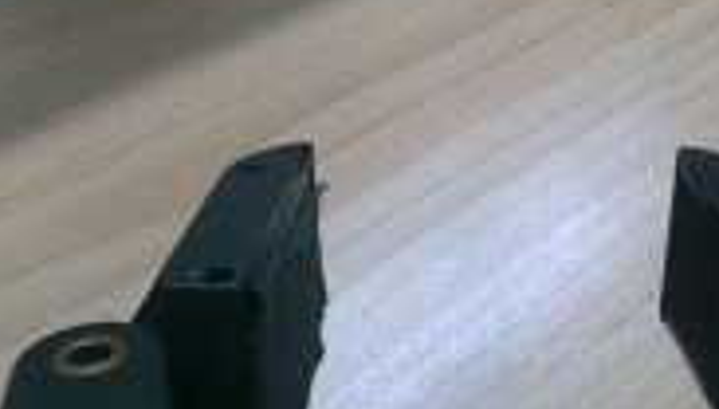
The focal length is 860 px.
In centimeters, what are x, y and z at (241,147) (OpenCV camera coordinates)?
(-2.4, -1.2, 18.2)

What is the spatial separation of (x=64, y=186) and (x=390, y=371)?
74 millimetres

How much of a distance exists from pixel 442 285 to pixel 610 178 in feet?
0.157

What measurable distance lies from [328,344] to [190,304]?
0.086 m

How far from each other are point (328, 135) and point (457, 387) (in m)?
0.062

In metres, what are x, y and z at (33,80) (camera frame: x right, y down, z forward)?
(-0.068, -0.026, 0.188)

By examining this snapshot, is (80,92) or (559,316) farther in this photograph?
(80,92)

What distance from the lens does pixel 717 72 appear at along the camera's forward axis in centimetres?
20.5

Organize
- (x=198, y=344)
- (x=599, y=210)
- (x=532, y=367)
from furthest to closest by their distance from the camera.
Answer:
1. (x=599, y=210)
2. (x=532, y=367)
3. (x=198, y=344)

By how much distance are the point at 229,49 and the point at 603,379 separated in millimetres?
109

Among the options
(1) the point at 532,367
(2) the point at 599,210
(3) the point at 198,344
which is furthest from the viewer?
(2) the point at 599,210

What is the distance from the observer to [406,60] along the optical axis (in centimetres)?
19.9

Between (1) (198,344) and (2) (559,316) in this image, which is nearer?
(1) (198,344)

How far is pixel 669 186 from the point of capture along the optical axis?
0.608 feet

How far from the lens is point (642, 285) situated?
0.170 metres

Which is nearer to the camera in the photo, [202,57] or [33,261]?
[33,261]

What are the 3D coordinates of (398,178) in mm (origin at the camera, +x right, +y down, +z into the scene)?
(9, -5, 181)

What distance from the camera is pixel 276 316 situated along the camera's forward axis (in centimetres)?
8.1

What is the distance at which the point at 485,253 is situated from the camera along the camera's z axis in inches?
6.77

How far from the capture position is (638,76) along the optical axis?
0.202 meters

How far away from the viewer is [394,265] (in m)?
0.169

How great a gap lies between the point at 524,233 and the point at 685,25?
0.267 feet

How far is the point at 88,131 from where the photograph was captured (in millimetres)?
182
